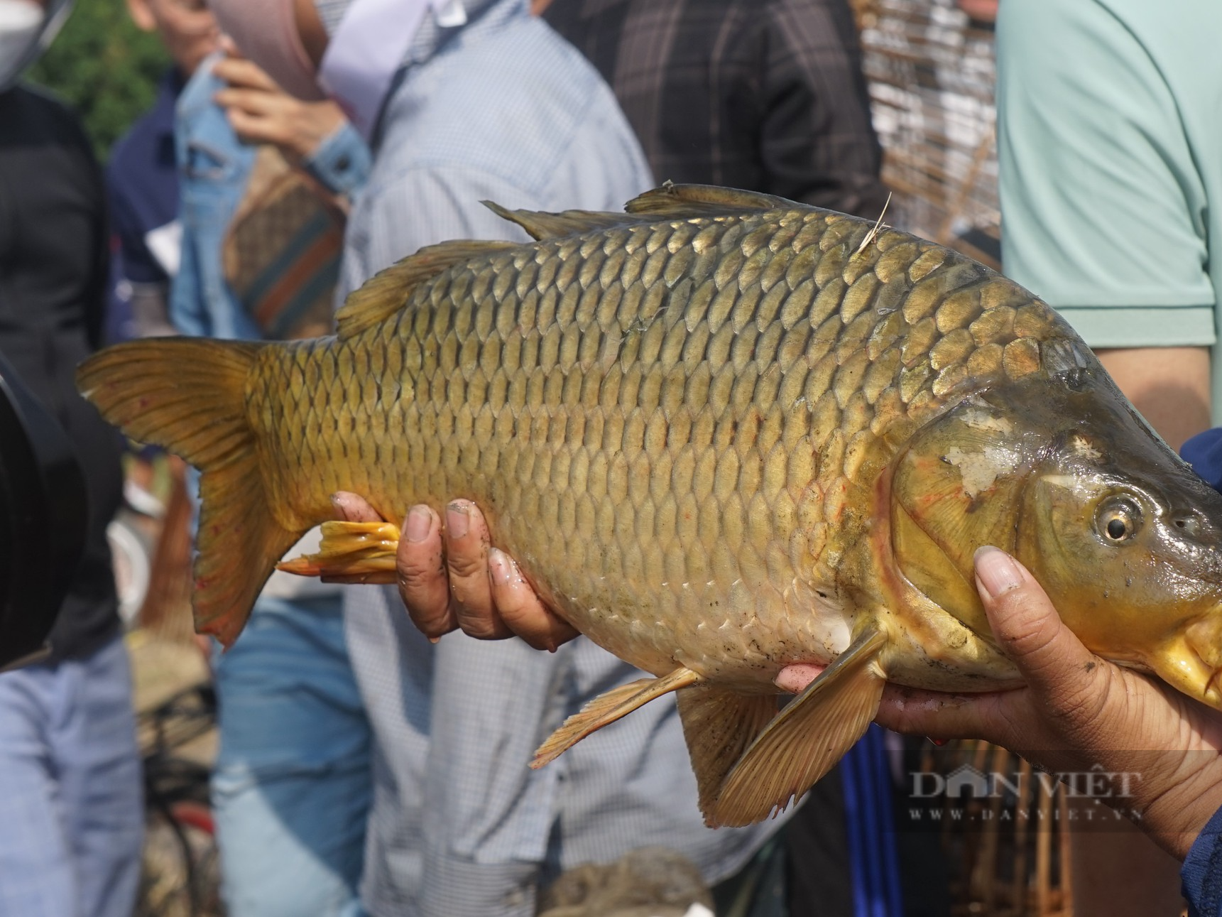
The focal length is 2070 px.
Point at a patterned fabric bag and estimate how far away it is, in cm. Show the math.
Location: (284, 250)
Edges: (275, 148), (290, 339)
Span in the image = √((290 - 275)² + (339 - 148)²) = 192 px
Actual span ≈ 18.0 cm
Distance from the camera = focal length × actual span / span in the image = 2070 × 18.0 / 192 = 194.1 cm
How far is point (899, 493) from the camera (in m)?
0.97
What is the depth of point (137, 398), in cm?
120.6
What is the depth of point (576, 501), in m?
1.09
